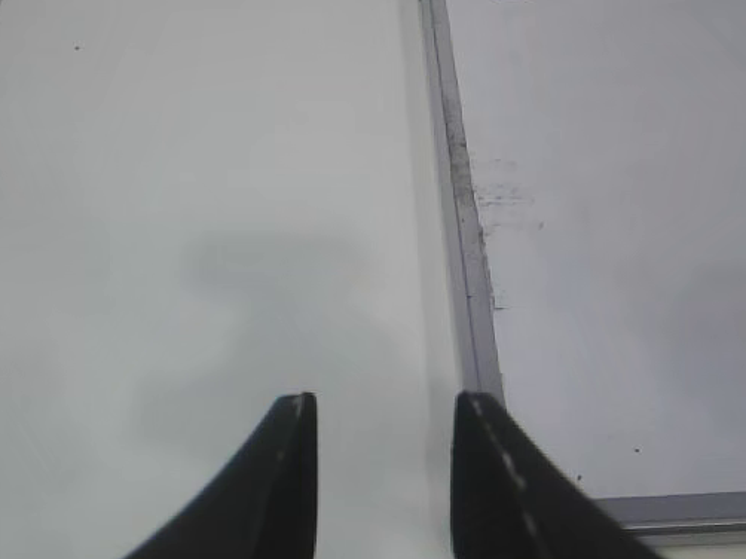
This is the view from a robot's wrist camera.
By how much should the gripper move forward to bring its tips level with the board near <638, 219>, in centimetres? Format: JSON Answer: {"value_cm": 27.6}
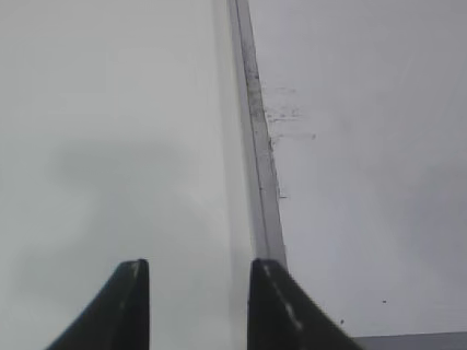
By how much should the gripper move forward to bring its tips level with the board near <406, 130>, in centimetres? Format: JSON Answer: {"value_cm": 27.5}
